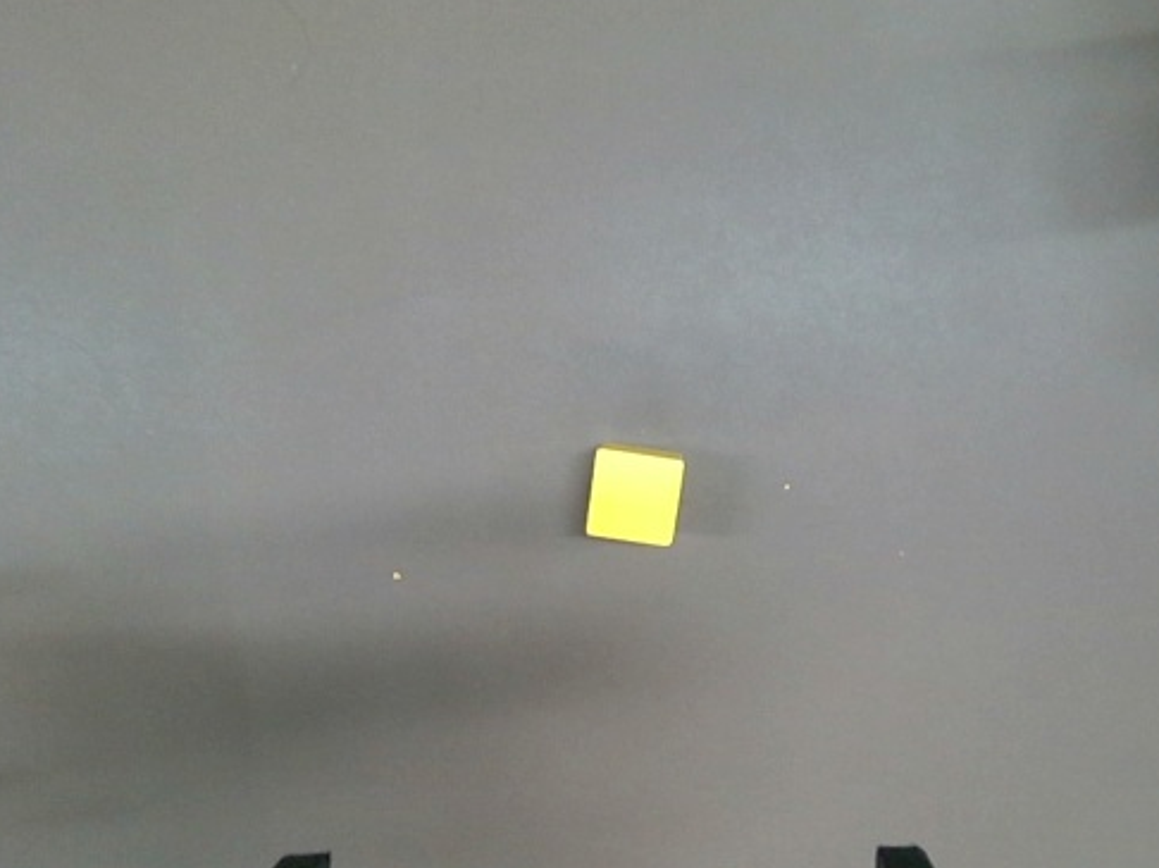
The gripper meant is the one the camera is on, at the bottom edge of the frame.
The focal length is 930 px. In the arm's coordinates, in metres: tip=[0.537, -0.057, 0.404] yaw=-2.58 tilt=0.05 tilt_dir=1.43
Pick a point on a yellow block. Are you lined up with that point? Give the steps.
Yellow block: at (635, 497)
Going straight down, the gripper lands at: (660, 541)
Offset right in the picture ≈ -0.013 m
Offset up in the picture ≈ 0.025 m
Picture right, in the arm's axes = (cos(yaw), sin(yaw)) = (cos(-2.58), sin(-2.58)) = (-0.846, -0.533)
Picture up, in the arm's axes = (-sin(yaw), cos(yaw)) = (0.533, -0.846)
Move = offset right × picture right + offset up × picture up = -0.013 × (-0.846, -0.533) + 0.025 × (0.533, -0.846) = (0.024, -0.014) m
New position = tip + move = (0.537, -0.057) + (0.024, -0.014) = (0.561, -0.071) m
Distance to move = √(0.024² + (-0.014)²) = 0.028 m
Lined up (within 0.02 m)? 0.028 ≥ 0.02, so no
